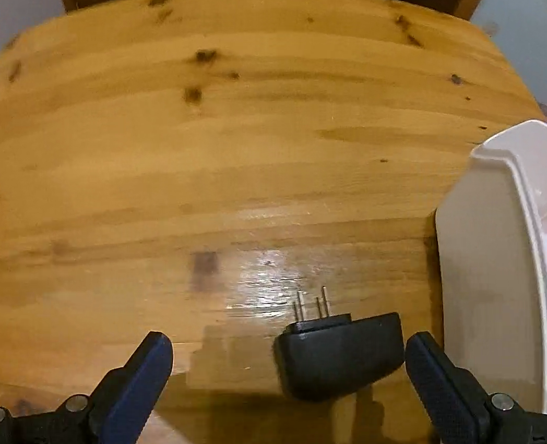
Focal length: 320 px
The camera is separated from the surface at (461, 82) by 26 centimetres.
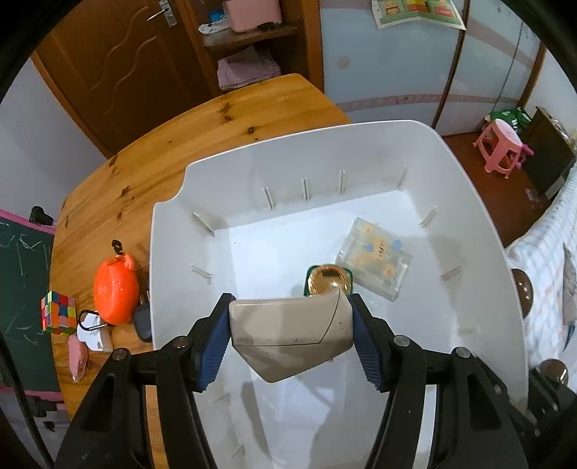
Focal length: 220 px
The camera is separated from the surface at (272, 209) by 23 centimetres.
